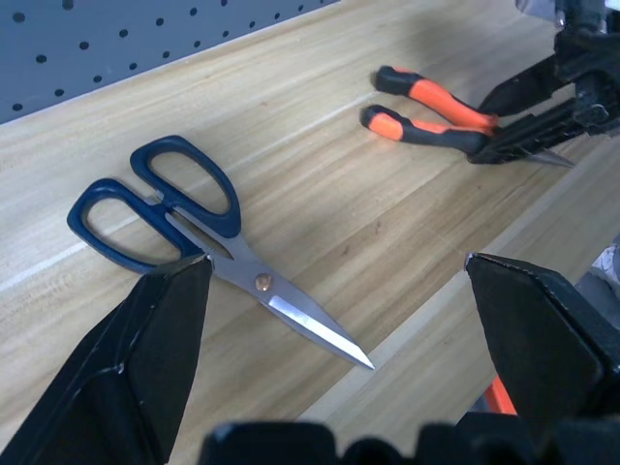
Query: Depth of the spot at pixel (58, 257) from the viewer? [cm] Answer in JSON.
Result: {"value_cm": 19.7}
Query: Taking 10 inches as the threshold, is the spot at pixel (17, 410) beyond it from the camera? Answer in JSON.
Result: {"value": false}
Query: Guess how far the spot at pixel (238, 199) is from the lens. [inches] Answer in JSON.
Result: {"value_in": 9.0}
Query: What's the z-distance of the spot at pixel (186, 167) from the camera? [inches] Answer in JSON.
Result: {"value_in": 9.2}
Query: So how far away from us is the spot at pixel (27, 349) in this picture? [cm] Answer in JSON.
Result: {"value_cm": 17.6}
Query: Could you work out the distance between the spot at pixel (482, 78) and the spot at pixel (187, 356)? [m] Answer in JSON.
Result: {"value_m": 0.327}
